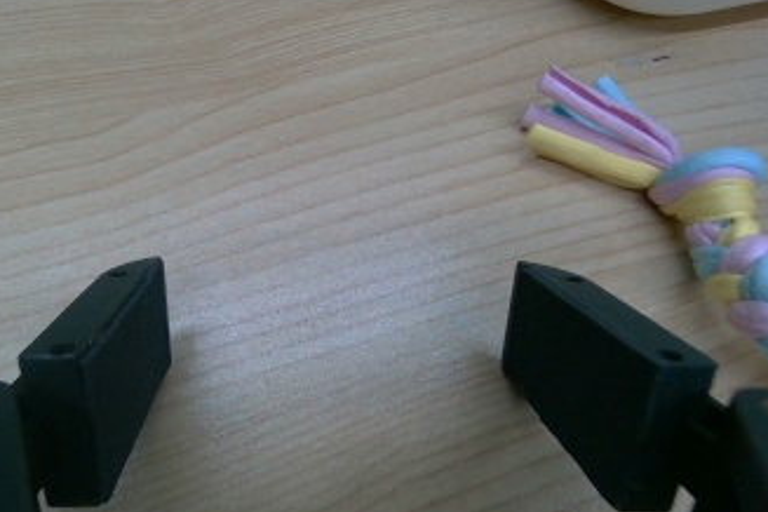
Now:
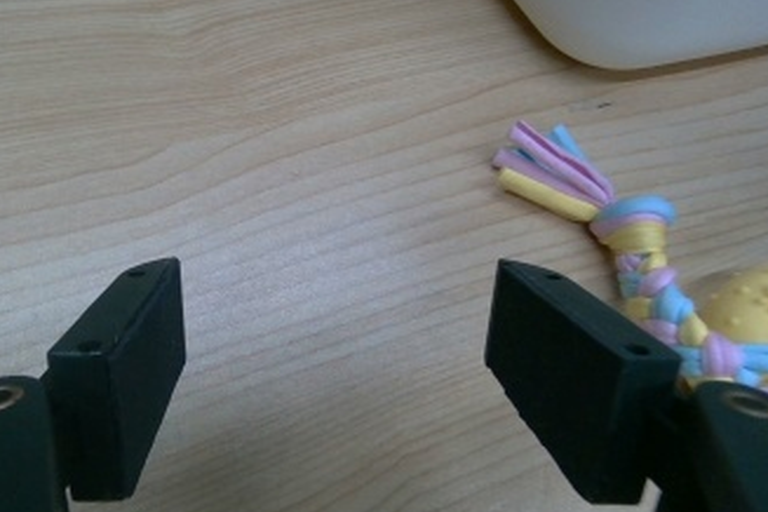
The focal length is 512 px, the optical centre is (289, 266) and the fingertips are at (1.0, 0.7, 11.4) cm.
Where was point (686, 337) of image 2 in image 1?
out of view
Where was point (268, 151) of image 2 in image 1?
[252, 117]
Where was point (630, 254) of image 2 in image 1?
[706, 222]
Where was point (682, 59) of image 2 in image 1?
[757, 1]
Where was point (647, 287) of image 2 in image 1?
[733, 260]
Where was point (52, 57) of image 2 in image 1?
[21, 29]
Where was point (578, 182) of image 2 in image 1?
[632, 137]
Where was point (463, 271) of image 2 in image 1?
[485, 249]
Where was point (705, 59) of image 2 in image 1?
out of view
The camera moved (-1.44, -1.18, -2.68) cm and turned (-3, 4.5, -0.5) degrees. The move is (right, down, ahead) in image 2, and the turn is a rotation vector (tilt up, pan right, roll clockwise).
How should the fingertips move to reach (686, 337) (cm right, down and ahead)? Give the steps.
Match in image 1: out of view, so can't triangulate
Estimated depth ≈ 12.5 cm
Right of the camera = (x − centre x) × depth / focal length = (686 − 289) × 12.5 / 512 = 9.7 cm
Down from the camera = (y − centre y) × depth / focal length = (337 − 266) × 12.5 / 512 = 1.7 cm
From the fingertips = (right, down, depth) − fingertips = (9.7, 1.7, 12.5) − (1.0, 0.7, 11.4) = (8.7, 1.0, 1.1) cm
Would the fingertips close on that exact spot? no
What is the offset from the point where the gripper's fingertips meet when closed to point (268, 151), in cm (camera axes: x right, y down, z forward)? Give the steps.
Match in image 1: (252, 117)
Lens distortion: small
Corrected for the turn = (252, 117) rotated by (3, -4.5, 0.5) degrees = (212, 85)
Disparity in y = 85 − 151 = -66 px
Pixels from centre = 85 − 266 = -181 px
Depth = (focal length × move down − pixels from centre × move ahead) / disparity = (512 × (-1.18) − (-181) × (-2.68)) / (-66) = (-604.16 − 485.08) / (-66) = -1089.24 / (-66) = 16.5 cm
Right of the camera = (x − centre x) × depth / focal length = (268 − 289) × 16.5 / 512 = -0.7 cm
Down from the camera = (y − centre y) × depth / focal length = (151 − 266) × 16.5 / 512 = -3.7 cm
From the fingertips = (right, down, depth) − fingertips = (-0.7, -3.7, 16.5) − (1.0, 0.7, 11.4) = (-1.7, -4.4, 5.1) cm
Would the fingertips close on that exact spot? no
